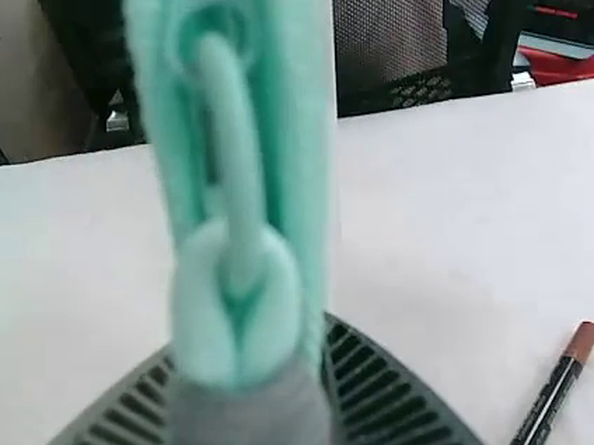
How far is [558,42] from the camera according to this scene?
1.314 m

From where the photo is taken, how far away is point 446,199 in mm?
388

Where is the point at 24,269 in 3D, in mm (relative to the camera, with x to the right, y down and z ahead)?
(-162, 28, 377)

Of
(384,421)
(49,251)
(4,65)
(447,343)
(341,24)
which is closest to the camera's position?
(384,421)

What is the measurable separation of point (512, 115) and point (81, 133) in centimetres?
125.5

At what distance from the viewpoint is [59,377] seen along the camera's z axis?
30.7cm

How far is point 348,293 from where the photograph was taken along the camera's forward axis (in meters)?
0.332

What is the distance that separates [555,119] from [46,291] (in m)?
0.356

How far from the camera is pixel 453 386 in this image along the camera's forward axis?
279 mm

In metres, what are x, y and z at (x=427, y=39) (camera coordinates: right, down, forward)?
(0.132, -0.184, 0.633)

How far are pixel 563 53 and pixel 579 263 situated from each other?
107.8cm

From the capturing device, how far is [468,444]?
0.299ft

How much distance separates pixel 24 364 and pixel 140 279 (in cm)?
7.4

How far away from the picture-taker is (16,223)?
41.7 centimetres

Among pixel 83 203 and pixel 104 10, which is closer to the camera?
pixel 83 203

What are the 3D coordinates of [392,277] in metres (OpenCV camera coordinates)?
(0.051, 0.029, 0.338)

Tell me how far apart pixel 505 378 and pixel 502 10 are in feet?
1.484

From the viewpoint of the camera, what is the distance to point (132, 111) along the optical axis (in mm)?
729

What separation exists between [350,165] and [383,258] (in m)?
0.099

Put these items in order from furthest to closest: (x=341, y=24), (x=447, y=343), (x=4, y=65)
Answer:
(x=4, y=65) > (x=341, y=24) > (x=447, y=343)

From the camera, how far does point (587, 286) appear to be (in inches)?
12.55

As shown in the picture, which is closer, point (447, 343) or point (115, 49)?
point (447, 343)
